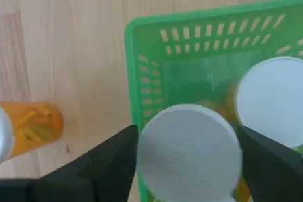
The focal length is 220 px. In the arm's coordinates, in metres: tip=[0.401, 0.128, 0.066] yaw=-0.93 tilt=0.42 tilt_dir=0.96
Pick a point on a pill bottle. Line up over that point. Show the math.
Pill bottle: pixel (189, 151)
Going straight down, the gripper lands at: (188, 141)
Error right in the image ≈ 0.002 m
Error up in the image ≈ -0.001 m
Image right, in the arm's axes = (cos(yaw), sin(yaw)) = (cos(-0.93), sin(-0.93)) = (0.598, -0.802)
Image up, in the arm's axes = (-sin(yaw), cos(yaw)) = (0.802, 0.598)
Move = error right × image right + error up × image up = 0.002 × (0.598, -0.802) + (-0.001) × (0.802, 0.598) = (0.000, -0.002) m
Target = tip + move = (0.401, 0.128) + (0.000, -0.002) = (0.401, 0.126) m
Length of the move = √(0.000² + (-0.002)²) = 0.002 m
Already lined up (within 0.02 m)? 0.002 < 0.02, so yes
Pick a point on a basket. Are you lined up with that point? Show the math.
Basket: pixel (153, 42)
Going straight down, the gripper lands at: (188, 141)
Error right in the image ≈ -0.023 m
Error up in the image ≈ 0.060 m
Image right, in the arm's axes = (cos(yaw), sin(yaw)) = (cos(-0.93), sin(-0.93)) = (0.598, -0.802)
Image up, in the arm's axes = (-sin(yaw), cos(yaw)) = (0.802, 0.598)
Move = error right × image right + error up × image up = -0.023 × (0.598, -0.802) + 0.060 × (0.802, 0.598) = (0.034, 0.054) m
Target = tip + move = (0.401, 0.128) + (0.034, 0.054) = (0.435, 0.182) m
Length of the move = √(0.034² + 0.054²) = 0.064 m
Lined up (within 0.02 m)? 0.064 ≥ 0.02, so no
